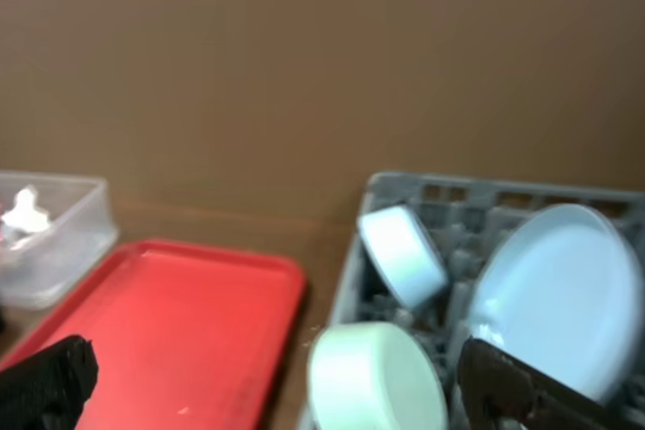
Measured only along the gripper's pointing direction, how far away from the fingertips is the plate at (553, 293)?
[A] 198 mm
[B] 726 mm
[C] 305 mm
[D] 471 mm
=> A
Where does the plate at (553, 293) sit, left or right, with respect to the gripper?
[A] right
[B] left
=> A
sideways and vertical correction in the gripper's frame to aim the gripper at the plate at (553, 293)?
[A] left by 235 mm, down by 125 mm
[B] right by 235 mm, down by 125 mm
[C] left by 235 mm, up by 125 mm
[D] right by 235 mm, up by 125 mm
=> B
